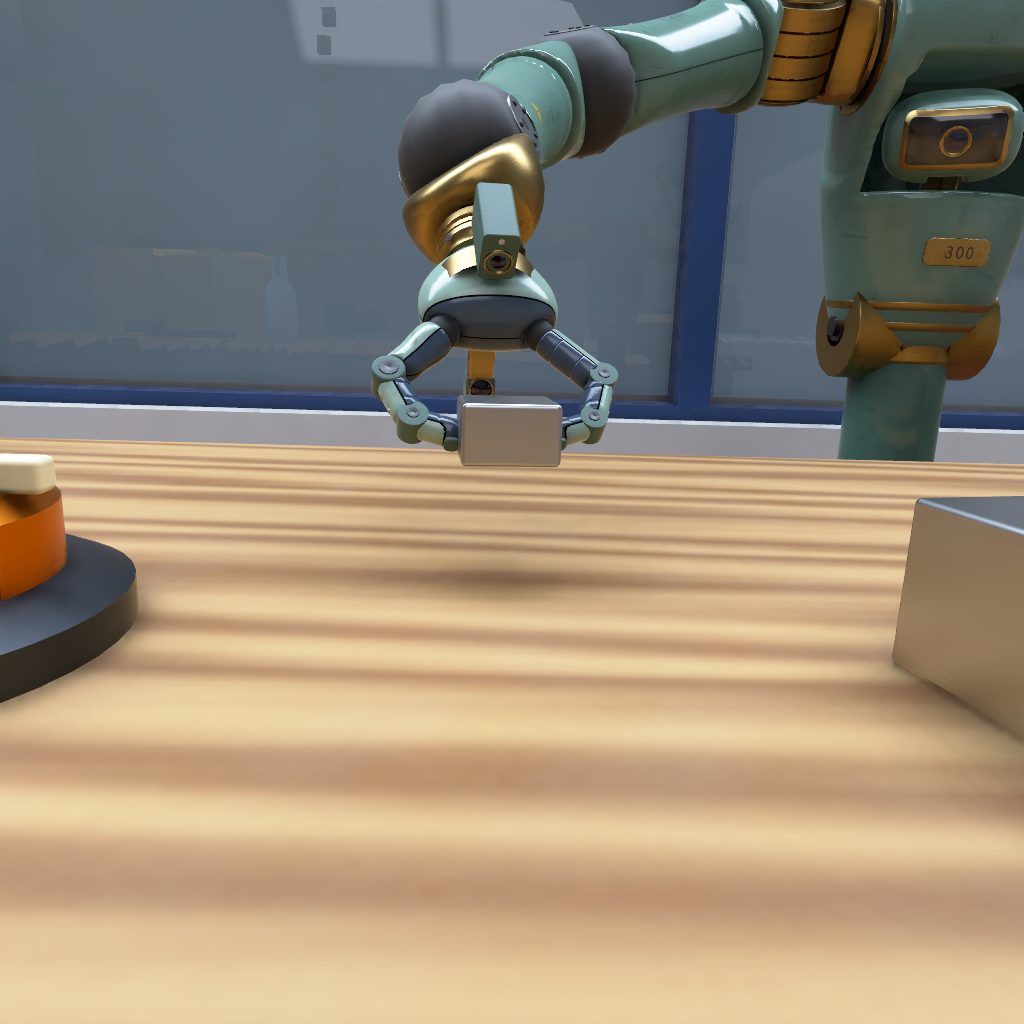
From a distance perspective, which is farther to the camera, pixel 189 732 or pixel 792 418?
pixel 792 418

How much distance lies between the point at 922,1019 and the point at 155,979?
4.33 inches

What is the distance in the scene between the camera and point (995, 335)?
2.543ft

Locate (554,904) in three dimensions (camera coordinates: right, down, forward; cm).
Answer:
(0.7, 6.5, 13.4)

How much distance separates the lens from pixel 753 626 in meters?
0.26

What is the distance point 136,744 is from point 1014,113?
0.80 m

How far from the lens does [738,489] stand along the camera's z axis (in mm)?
487

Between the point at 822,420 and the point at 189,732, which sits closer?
the point at 189,732

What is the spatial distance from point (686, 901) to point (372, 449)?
485 mm

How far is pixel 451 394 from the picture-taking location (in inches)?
71.14

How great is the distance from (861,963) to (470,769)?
81 millimetres

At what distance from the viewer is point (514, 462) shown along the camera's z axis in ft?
0.91

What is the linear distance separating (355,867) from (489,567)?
180mm

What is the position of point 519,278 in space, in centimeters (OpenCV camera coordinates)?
(0.3, -9.3, 32.0)

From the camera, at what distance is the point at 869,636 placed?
10.13 inches

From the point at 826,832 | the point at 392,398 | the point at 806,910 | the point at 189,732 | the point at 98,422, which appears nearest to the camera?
the point at 806,910

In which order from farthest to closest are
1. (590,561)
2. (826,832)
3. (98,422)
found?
1. (98,422)
2. (590,561)
3. (826,832)

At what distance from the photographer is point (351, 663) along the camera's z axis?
224mm

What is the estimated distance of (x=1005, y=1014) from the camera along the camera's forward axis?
0.378 feet

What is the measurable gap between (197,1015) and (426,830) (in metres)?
0.05

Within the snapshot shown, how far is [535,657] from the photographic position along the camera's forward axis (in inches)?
9.15

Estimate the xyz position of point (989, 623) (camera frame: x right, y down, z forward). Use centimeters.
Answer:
(12.0, 2.8, 20.2)

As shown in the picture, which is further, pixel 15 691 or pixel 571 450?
pixel 571 450
